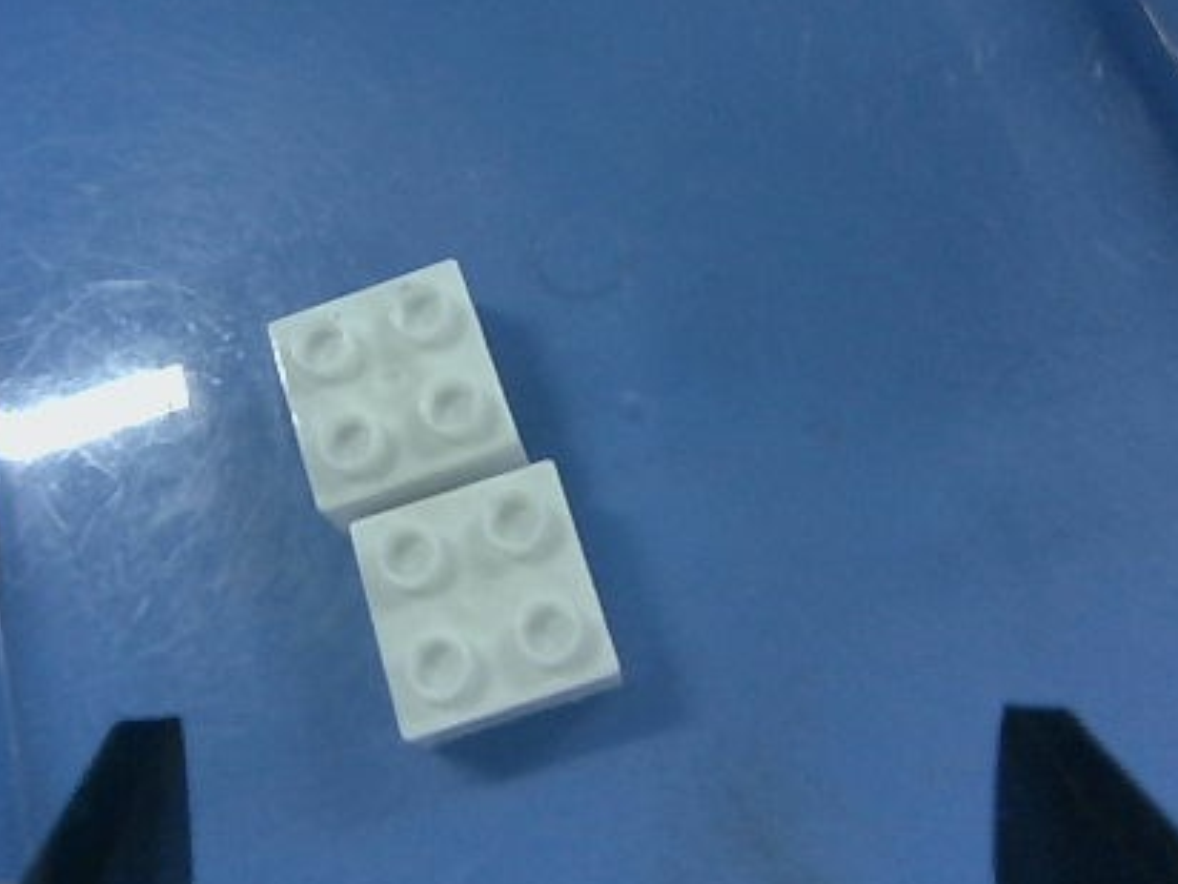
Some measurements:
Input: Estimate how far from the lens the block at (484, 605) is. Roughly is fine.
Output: 19 cm.
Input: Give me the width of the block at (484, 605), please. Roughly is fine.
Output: 3 cm.
